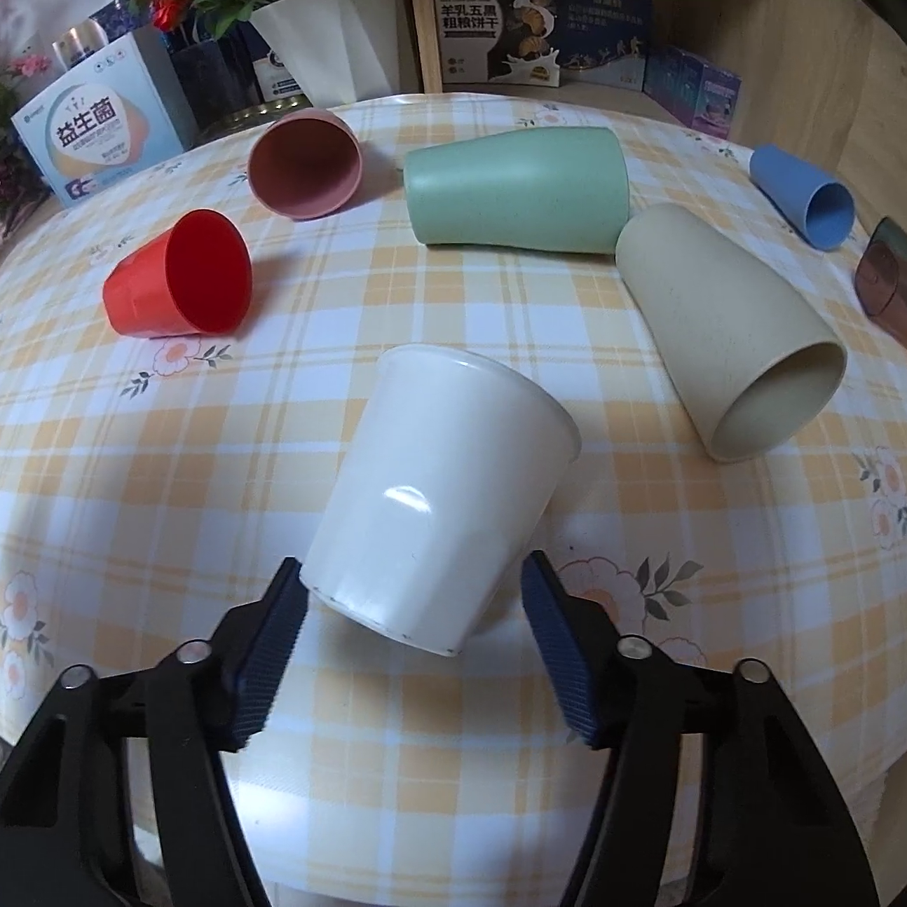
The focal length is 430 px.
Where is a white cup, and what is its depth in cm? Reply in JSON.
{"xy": [459, 455], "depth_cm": 9.6}
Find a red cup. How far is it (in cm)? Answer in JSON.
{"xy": [186, 282], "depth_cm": 17.6}
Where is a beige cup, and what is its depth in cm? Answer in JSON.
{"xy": [751, 357], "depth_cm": 10.0}
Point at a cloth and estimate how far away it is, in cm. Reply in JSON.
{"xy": [93, 490], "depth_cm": 17.2}
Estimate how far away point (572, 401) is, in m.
0.17
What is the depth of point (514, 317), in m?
0.19
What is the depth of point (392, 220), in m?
0.23
